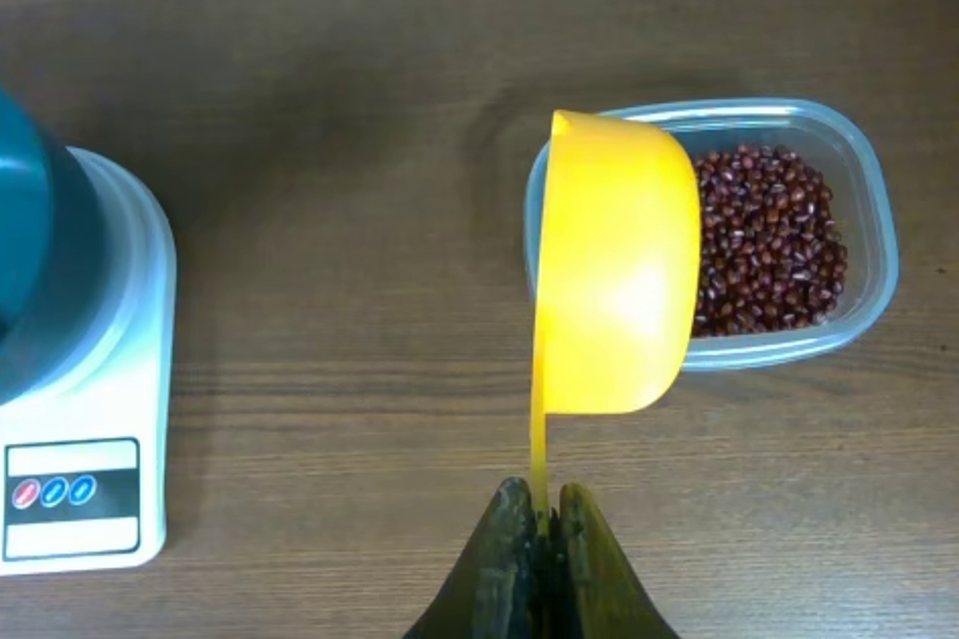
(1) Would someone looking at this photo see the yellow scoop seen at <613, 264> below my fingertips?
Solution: No.
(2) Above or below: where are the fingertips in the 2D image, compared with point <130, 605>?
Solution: The fingertips appear above point <130, 605> in the 2D image.
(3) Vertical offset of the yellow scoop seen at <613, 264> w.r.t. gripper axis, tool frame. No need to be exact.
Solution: Move 30 millimeters up.
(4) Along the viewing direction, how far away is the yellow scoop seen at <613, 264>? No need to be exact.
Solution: Depth: 102 millimeters.
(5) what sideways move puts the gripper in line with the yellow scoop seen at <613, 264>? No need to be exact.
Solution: Roughly 9 millimeters to the right for the yellow scoop seen at <613, 264>.
